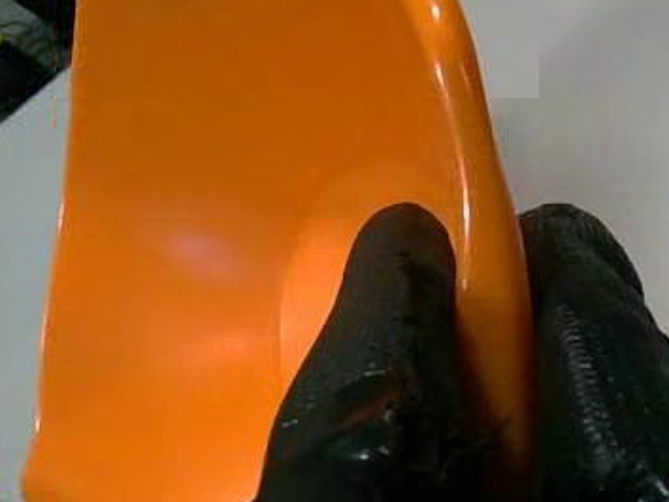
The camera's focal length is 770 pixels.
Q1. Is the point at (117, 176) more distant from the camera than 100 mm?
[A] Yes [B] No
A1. A

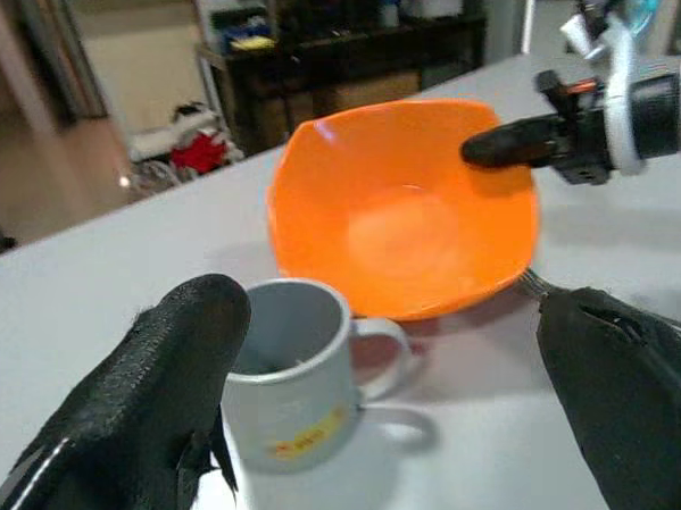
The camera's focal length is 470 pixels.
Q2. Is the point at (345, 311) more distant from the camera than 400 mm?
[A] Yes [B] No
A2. B

